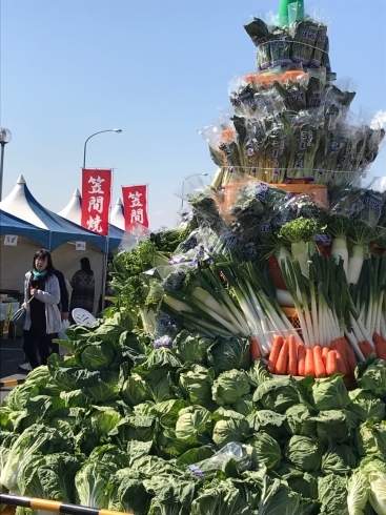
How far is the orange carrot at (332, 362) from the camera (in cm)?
392.6
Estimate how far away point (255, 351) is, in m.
4.246
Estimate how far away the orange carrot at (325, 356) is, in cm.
405.1
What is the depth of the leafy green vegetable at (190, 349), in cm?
420.3
